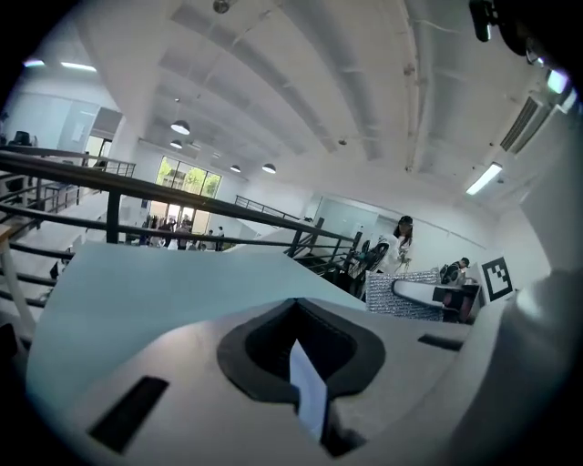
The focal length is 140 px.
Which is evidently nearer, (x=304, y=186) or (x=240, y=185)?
(x=304, y=186)

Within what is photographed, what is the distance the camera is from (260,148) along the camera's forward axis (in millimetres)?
5276

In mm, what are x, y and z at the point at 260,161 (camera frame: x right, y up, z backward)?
(-1644, 3477, -6346)

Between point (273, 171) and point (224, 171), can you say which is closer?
point (273, 171)

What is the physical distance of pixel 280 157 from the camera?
580.0 cm

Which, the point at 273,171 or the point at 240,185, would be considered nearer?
the point at 273,171

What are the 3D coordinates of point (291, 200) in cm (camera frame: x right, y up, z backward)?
(-8.2, 125.3, -557.6)

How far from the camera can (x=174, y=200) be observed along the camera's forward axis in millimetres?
558

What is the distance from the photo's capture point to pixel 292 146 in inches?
190.01

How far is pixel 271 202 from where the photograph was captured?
20.146 ft

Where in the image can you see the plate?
(310, 401)

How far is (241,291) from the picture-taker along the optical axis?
50.1 centimetres

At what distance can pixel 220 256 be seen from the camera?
2.334 feet

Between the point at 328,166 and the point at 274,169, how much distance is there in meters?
1.957

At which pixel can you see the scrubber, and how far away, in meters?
[401,296], 0.163 meters

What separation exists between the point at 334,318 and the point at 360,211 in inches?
201.39

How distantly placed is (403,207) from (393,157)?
4.985 feet

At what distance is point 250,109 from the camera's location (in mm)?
3224

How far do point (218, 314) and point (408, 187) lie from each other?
4.847 m
